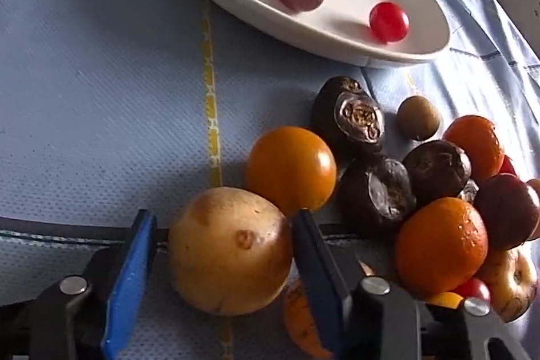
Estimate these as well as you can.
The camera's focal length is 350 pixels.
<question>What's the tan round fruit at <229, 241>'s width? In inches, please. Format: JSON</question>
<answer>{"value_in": 1.6}</answer>
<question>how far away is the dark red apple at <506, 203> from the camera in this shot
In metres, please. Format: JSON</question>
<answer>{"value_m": 0.127}</answer>
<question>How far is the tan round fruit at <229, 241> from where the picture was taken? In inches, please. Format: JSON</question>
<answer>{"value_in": 4.1}</answer>
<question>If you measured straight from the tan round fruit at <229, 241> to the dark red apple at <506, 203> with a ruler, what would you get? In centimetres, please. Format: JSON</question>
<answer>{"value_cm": 13.7}</answer>
